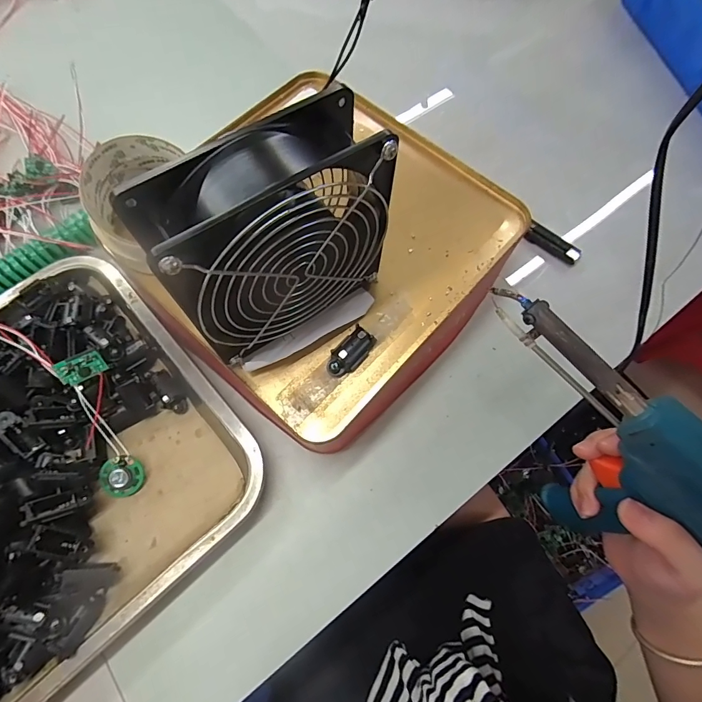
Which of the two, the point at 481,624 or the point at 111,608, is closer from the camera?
the point at 111,608

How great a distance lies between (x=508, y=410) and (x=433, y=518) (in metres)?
0.10

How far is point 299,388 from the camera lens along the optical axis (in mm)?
256

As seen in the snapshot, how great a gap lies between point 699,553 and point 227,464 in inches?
11.50

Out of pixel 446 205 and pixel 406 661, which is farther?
pixel 406 661

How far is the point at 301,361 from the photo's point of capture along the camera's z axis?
263 millimetres

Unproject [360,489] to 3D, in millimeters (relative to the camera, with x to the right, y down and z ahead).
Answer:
(7, 101, 295)

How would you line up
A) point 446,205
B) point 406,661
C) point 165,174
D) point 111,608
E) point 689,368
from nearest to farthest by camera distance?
1. point 165,174
2. point 111,608
3. point 446,205
4. point 406,661
5. point 689,368

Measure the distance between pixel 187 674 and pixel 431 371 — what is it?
261 millimetres

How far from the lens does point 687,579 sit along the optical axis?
0.730 ft

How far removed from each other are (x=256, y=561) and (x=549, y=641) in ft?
1.04

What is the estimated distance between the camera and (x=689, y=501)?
8.42 inches

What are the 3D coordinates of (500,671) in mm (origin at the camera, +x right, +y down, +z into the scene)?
(134, 287, 360)

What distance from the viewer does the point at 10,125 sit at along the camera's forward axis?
1.302 feet

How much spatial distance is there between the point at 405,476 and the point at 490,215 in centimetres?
20.6

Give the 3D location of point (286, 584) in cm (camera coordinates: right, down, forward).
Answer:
(-4.3, 15.6, 26.9)

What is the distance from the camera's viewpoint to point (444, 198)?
0.31m

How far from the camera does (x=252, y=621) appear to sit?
0.26 metres

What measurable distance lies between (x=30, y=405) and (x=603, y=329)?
17.52 inches

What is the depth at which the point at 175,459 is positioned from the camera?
11.71 inches

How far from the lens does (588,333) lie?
358 mm

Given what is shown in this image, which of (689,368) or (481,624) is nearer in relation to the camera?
(481,624)

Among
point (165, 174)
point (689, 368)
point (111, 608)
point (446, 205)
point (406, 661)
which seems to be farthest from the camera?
point (689, 368)
